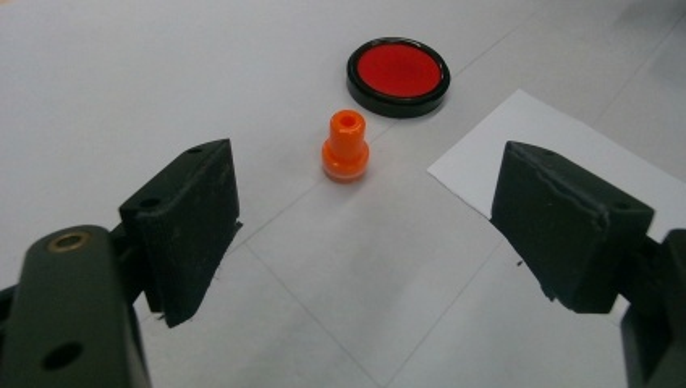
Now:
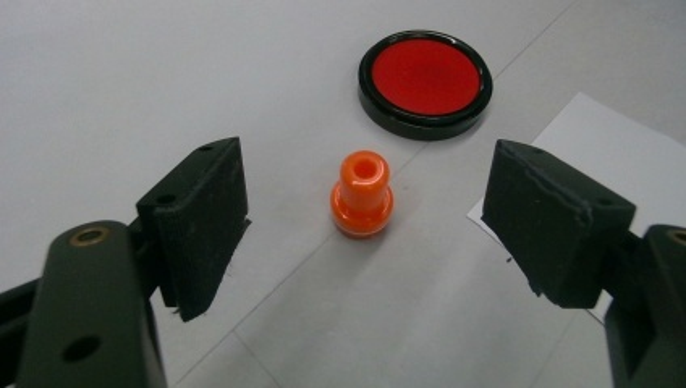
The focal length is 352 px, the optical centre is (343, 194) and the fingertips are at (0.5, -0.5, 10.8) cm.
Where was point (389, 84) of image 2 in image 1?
[370, 75]
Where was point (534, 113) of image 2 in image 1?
[483, 102]
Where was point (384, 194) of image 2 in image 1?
[362, 146]
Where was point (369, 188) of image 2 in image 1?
[351, 134]
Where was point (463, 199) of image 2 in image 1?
[424, 159]
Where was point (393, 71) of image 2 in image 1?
[374, 66]
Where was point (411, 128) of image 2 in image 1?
[387, 107]
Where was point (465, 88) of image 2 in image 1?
[429, 78]
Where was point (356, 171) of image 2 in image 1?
[341, 122]
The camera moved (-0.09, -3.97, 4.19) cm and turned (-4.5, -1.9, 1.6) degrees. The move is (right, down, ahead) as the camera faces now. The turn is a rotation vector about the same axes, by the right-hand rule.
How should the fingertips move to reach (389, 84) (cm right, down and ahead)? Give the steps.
In image 1: (370, 75)
Lens distortion: small
With the camera's turn undone = (370, 75) rotated by (4.5, 1.9, -1.6) degrees = (379, 42)
Shift in y = 42 − 84 = -42 px
Pixels from centre = 42 − 194 = -152 px
Depth = (focal length × move down − pixels from centre × move ahead) ÷ shift = (352 × (-3.97) − (-152) × 4.19) ÷ (-42) = (-1397.44 − (-636.88)) ÷ (-42) = -760.56 ÷ (-42) = 18.1 cm
Right of the camera = (x − centre x) × depth ÷ focal length = (389 − 343) × 18.1 ÷ 352 = 2.4 cm
Down from the camera = (y − centre y) × depth ÷ focal length = (84 − 194) × 18.1 ÷ 352 = -5.7 cm
Offset = (right, down, depth) − fingertips = (2.4, -5.7, 18.1) − (0.5, -0.5, 10.8) = (1.9, -5.2, 7.3) cm
Between the fingers? no
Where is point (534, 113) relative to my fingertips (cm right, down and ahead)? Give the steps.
In image 1: (483, 102)
Lens distortion: small
With the camera's turn undone = (483, 102) rotated by (4.5, 1.9, -1.6) degrees = (497, 66)
Shift in y = 66 − 113 = -47 px
Pixels from centre = 66 − 194 = -128 px
Depth = (focal length × move down − pixels from centre × move ahead) ÷ shift = (352 × (-3.97) − (-128) × 4.19) ÷ (-47) = (-1397.44 − (-536.32)) ÷ (-47) = -861.12 ÷ (-47) = 18.3 cm
Right of the camera = (x − centre x) × depth ÷ focal length = (534 − 343) × 18.3 ÷ 352 = 9.9 cm
Down from the camera = (y − centre y) × depth ÷ focal length = (113 − 194) × 18.3 ÷ 352 = -4.2 cm
Offset = (right, down, depth) − fingertips = (9.9, -4.2, 18.3) − (0.5, -0.5, 10.8) = (9.4, -3.7, 7.5) cm
Between the fingers? no
